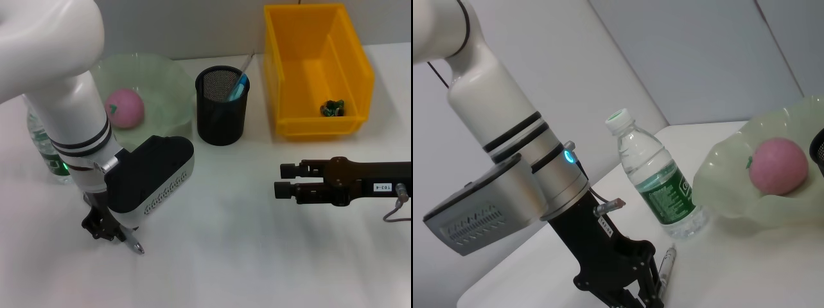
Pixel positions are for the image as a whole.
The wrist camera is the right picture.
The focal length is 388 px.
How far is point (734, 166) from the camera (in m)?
0.51
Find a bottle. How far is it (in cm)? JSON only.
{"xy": [653, 180], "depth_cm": 46.6}
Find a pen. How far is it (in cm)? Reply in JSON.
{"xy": [667, 267], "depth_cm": 44.6}
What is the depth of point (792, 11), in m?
0.49
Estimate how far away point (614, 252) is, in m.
0.35
